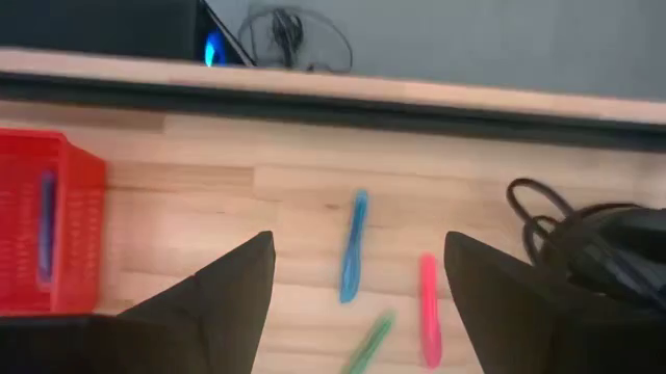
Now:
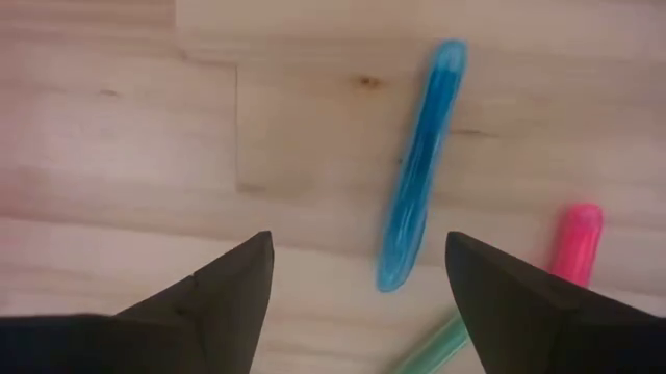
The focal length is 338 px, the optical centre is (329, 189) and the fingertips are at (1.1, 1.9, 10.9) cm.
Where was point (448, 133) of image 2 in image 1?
[366, 226]
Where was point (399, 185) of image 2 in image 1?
[345, 250]
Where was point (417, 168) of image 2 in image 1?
[353, 241]
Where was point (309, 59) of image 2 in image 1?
[307, 197]
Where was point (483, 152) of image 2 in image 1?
[383, 234]
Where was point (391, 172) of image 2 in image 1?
[343, 245]
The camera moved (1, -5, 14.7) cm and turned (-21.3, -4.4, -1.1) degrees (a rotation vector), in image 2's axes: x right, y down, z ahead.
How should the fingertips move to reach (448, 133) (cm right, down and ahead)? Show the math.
Same point in image 1: (366, 226)
Lens distortion: small
Corrected for the turn = (366, 226) rotated by (21.3, 4.4, 1.1) degrees = (395, 99)
Parallax in x = 395 - 448 = -53 px
Pixels from centre = 395 - 329 = 66 px
Depth = (focal length * move right - pixels from centre * move ahead) / parallax = (338 * 1 - 66 * 14.7) / (-53) = (338 - 970.2) / (-53) = -632.2 / (-53) = 11.9 cm
Right of the camera = (x - centre x) * depth / focal length = (448 - 329) * 11.9 / 338 = 4.2 cm
Down from the camera = (y - centre y) * depth / focal length = (133 - 189) * 11.9 / 338 = -2.0 cm
From the fingertips = (right, down, depth) - fingertips = (4.2, -2.0, 11.9) - (1.1, 1.9, 10.9) = (3.1, -3.9, 1.0) cm
If I closed now, would that point be between the fingertips? no
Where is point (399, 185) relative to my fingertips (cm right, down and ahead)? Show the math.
Same point in image 1: (345, 250)
Lens distortion: small
Corrected for the turn = (345, 250) rotated by (21.3, 4.4, 1.1) degrees = (372, 123)
Parallax in y = 123 - 185 = -62 px
Pixels from centre = 123 - 189 = -66 px
Depth = (focal length * move down - pixels from centre * move ahead) / parallax = (338 * (-5) - (-66) * 14.7) / (-62) = (-1690 - (-970.2)) / (-62) = -719.8 / (-62) = 11.6 cm
Right of the camera = (x - centre x) * depth / focal length = (399 - 329) * 11.6 / 338 = 2.4 cm
Down from the camera = (y - centre y) * depth / focal length = (185 - 189) * 11.6 / 338 = -0.1 cm
From the fingertips = (right, down, depth) - fingertips = (2.4, -0.1, 11.6) - (1.1, 1.9, 10.9) = (1.3, -2.0, 0.7) cm
If I closed now, would that point be between the fingertips? maybe
